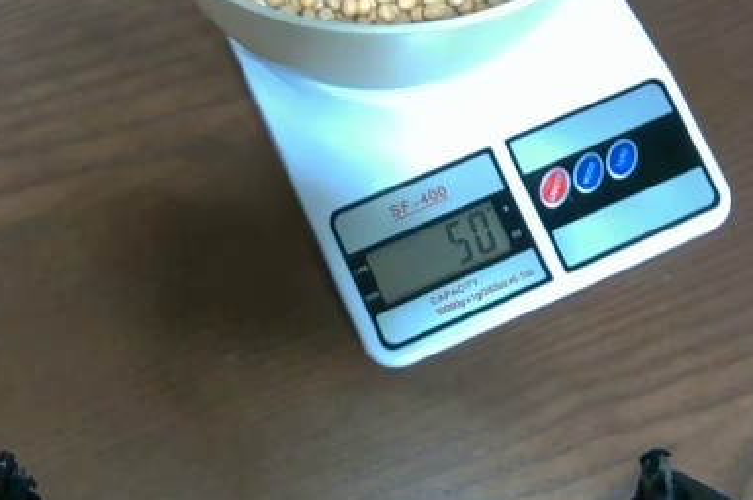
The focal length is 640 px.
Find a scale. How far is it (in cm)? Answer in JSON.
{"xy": [499, 182], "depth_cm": 23.7}
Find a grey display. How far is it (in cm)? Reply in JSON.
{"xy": [464, 239], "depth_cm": 23.4}
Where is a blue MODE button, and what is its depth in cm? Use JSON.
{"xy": [620, 159], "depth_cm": 23.9}
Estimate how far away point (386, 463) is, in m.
0.234
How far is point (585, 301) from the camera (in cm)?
24.6
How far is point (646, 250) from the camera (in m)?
0.236
